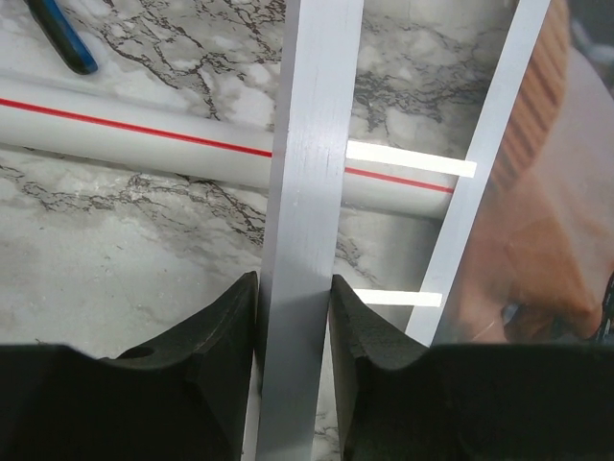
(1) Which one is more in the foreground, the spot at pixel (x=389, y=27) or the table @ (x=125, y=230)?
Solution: the table @ (x=125, y=230)
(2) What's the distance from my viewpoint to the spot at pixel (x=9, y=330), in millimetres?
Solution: approx. 157 millimetres
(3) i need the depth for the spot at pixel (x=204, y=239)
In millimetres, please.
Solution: approx. 178 millimetres
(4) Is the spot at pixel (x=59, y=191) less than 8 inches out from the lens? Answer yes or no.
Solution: yes
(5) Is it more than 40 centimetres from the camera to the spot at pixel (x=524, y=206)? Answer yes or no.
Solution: no
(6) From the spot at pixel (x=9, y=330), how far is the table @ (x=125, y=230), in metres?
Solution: approx. 0.06 metres
